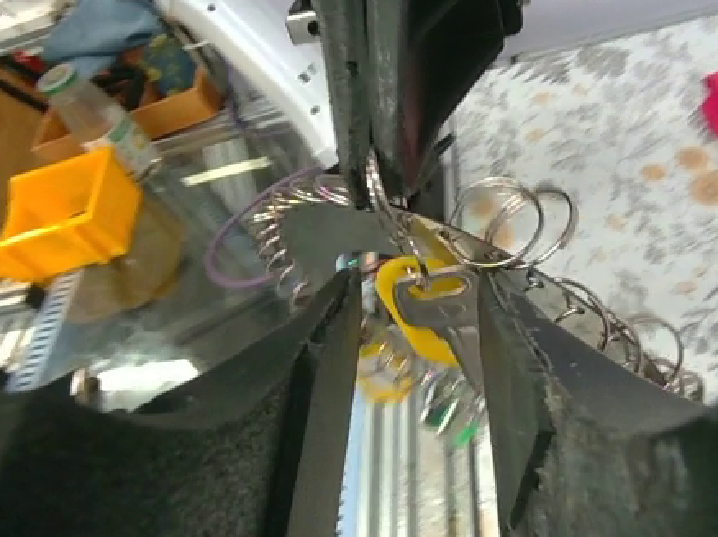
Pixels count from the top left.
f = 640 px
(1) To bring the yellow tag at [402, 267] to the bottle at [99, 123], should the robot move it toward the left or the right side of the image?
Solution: Left
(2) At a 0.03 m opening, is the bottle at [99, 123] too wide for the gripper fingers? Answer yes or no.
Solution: Yes
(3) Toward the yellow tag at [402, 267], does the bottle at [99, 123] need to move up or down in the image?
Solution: Down
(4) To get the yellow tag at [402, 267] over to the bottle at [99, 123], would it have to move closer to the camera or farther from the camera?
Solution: Farther
